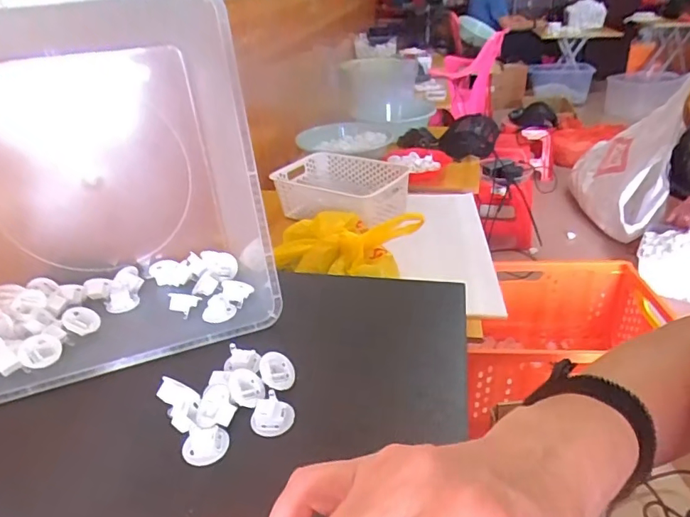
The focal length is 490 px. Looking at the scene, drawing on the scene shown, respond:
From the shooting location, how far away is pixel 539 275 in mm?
1396

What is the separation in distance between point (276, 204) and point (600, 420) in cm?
115.9

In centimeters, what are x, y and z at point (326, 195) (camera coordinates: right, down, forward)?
(-4.3, -14.5, 112.6)

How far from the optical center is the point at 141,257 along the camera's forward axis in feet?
1.865

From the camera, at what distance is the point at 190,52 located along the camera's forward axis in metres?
0.462

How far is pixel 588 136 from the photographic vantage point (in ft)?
8.096

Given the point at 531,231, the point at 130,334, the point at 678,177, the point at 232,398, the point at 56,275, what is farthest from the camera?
the point at 531,231

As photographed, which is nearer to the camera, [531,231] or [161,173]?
[161,173]

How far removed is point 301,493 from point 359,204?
92.7 cm

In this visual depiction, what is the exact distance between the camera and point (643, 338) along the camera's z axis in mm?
303

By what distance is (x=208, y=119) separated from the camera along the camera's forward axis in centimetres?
52.2

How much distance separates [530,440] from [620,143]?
224.4 centimetres

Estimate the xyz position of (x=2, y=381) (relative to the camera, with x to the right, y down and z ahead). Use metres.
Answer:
(-0.294, 0.106, 0.419)

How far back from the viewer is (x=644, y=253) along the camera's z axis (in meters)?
1.659

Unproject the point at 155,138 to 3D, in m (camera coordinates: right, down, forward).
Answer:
(-0.205, -0.129, 0.527)

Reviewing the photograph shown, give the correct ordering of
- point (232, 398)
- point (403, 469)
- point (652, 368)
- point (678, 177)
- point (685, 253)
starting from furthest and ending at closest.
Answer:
point (685, 253), point (678, 177), point (232, 398), point (652, 368), point (403, 469)

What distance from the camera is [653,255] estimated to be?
1626 mm

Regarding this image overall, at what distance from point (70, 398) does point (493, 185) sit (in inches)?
66.81

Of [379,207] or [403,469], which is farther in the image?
[379,207]

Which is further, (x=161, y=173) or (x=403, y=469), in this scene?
(x=161, y=173)

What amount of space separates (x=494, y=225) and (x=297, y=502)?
1982mm

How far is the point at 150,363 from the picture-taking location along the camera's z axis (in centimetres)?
44.6

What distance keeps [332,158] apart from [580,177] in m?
1.482
